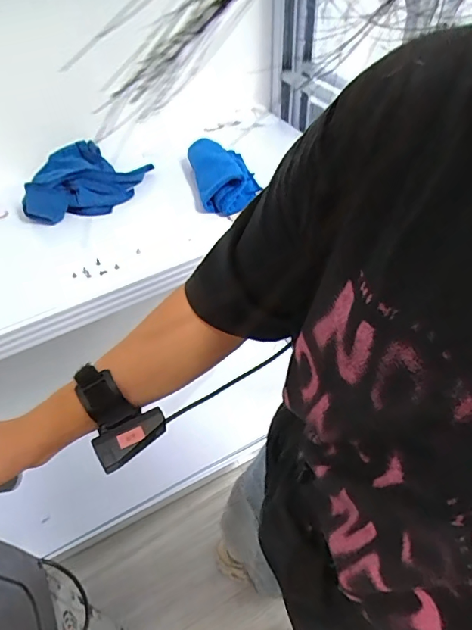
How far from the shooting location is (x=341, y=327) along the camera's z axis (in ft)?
1.013

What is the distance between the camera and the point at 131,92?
0.838 m

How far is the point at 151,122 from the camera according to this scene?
977 millimetres

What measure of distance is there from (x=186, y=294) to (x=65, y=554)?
109.3 cm

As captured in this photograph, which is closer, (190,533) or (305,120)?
(305,120)

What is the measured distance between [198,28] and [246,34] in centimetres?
18.2

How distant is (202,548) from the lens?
4.250 ft

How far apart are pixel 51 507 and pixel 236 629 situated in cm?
57.4

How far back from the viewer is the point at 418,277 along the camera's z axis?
25.8 centimetres

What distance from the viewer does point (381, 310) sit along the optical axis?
0.275 m

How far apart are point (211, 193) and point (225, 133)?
0.377 metres

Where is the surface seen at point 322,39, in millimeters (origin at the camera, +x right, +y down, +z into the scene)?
(199, -631, 1034)

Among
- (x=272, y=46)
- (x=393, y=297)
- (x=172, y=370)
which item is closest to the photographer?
(x=393, y=297)

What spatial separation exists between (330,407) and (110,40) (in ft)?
1.977

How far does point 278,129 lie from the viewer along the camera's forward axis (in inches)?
44.01

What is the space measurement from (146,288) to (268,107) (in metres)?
0.630

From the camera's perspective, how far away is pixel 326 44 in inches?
41.25

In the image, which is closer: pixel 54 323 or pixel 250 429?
pixel 54 323

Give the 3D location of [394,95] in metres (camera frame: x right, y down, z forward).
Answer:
(0.090, -0.125, 0.256)

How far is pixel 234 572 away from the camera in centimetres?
121.6

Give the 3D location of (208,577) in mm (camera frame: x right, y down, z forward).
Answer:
(-76, 723, 1243)

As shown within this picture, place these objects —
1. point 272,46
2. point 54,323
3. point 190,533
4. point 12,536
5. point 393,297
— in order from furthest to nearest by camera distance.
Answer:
point 190,533, point 12,536, point 272,46, point 54,323, point 393,297

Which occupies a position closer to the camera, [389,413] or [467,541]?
[467,541]
